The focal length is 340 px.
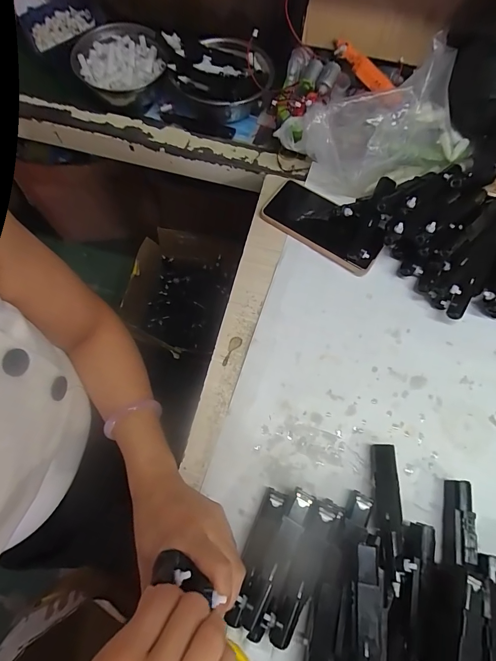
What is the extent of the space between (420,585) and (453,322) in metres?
0.289

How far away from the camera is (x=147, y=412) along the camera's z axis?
370 mm

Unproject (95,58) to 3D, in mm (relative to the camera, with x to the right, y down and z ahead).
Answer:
(-239, -424, 530)

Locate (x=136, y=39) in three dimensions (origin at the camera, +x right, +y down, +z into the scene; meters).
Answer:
(-0.174, -0.454, 0.529)

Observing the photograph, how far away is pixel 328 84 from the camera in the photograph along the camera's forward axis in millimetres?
468

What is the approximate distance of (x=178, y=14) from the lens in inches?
21.71

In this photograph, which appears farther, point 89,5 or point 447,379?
point 89,5

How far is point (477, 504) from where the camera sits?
365 millimetres

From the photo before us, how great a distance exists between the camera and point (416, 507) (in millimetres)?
358

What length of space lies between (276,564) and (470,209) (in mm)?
450

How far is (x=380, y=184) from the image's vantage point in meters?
0.454

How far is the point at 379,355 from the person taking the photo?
41.3cm

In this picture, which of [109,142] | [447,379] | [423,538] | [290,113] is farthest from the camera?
[109,142]

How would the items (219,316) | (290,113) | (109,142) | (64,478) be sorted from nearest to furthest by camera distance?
(64,478)
(290,113)
(109,142)
(219,316)

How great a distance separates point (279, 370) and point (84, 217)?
896 mm

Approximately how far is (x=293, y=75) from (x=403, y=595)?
0.646m

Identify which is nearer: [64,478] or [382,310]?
[64,478]

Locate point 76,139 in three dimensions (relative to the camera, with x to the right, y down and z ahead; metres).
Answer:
(-0.272, -0.303, 0.537)

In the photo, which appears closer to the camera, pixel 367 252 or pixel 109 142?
pixel 367 252

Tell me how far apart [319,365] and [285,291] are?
105mm

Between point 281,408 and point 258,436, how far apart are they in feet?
0.134

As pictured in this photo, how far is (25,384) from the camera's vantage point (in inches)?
9.68

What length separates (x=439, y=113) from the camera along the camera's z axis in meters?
0.443
